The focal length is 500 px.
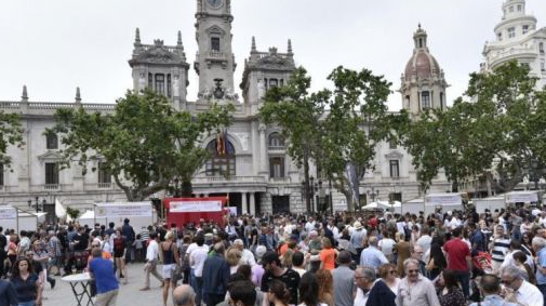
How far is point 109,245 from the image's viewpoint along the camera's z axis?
57.3 feet

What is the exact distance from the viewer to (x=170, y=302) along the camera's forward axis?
43.8ft

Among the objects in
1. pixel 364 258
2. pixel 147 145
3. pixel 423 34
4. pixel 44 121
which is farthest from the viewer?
pixel 423 34

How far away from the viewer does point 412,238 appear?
1546 cm

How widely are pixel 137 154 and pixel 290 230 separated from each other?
1673cm

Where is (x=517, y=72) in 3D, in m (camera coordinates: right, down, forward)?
(19.51, -6.39, 39.06)

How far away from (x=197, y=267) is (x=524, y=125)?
3278 cm

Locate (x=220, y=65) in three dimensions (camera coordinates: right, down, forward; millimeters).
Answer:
(-5848, -9748, 56493)

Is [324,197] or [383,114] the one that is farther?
[324,197]

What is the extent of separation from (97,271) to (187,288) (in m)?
5.50

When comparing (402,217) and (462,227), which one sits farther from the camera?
(402,217)

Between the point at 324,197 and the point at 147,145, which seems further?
the point at 324,197

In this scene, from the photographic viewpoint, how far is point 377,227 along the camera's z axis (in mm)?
18405

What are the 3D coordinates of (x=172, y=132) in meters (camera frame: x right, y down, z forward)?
(-6.40, -1.31, 32.62)

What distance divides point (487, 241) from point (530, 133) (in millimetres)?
24102

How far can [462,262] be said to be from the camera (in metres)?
10.1

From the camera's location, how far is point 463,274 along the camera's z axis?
33.4ft

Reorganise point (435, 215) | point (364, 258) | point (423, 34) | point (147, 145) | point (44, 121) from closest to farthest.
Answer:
point (364, 258), point (435, 215), point (147, 145), point (44, 121), point (423, 34)

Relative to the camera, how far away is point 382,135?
34.3 meters

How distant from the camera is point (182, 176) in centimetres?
3371

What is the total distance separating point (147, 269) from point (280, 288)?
33.8ft

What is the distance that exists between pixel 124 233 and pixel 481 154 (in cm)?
2982

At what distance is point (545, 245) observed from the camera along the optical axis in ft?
28.8
